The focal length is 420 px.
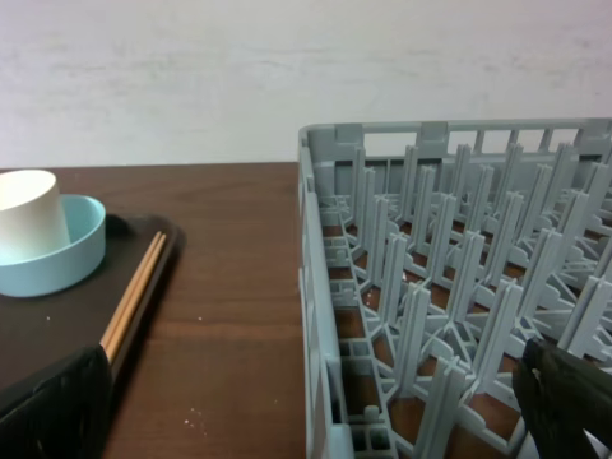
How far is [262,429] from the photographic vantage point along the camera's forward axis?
25.9 cm

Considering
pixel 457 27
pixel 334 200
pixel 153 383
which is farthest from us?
pixel 457 27

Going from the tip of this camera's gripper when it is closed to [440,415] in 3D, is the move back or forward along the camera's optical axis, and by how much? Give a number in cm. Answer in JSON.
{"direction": "forward", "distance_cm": 10.4}

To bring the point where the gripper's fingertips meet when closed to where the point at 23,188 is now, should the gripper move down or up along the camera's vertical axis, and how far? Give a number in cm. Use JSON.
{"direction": "up", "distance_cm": 7.1}

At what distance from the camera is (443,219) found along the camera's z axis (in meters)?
0.34

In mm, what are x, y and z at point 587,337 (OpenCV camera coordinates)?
(169, 65, 247)

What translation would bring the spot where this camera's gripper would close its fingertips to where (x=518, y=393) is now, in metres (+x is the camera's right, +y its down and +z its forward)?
(0.050, 0.004, 0.002)

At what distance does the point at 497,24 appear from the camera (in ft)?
1.73

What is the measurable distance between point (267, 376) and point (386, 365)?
84 millimetres

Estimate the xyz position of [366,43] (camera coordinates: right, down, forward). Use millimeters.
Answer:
(79, -242, 536)

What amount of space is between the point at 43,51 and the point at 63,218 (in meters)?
0.30

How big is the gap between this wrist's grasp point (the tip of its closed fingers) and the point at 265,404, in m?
0.20

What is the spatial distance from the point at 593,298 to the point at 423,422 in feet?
0.40

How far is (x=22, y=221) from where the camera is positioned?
1.073ft

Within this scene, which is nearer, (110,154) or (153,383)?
(153,383)

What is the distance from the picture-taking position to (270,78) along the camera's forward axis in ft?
1.82

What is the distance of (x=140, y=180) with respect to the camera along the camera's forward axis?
0.57 metres

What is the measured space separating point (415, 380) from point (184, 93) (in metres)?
0.47

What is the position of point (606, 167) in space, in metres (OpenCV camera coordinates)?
(0.313, -0.065, 0.428)

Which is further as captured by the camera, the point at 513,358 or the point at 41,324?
the point at 41,324

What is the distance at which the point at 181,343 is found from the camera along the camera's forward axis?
0.32m

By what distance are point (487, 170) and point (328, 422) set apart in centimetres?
32.1

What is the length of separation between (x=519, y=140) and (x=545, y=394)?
44.1 centimetres

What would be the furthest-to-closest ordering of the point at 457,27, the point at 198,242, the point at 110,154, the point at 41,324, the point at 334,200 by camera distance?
the point at 110,154, the point at 457,27, the point at 334,200, the point at 198,242, the point at 41,324

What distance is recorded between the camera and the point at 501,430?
247mm

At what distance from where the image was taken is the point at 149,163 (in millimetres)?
615
